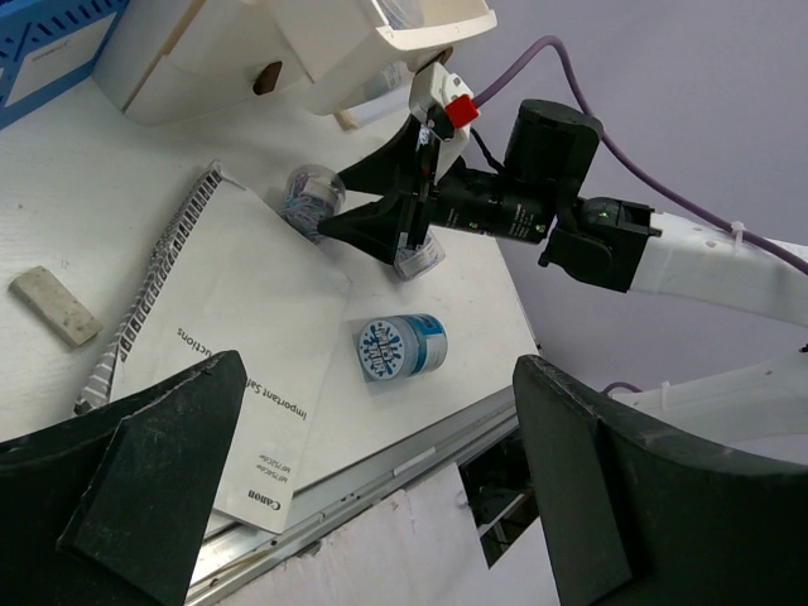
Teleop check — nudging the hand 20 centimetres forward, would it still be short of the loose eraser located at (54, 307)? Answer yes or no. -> No
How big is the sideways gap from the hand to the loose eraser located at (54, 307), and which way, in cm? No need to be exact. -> Left by 21 centimetres
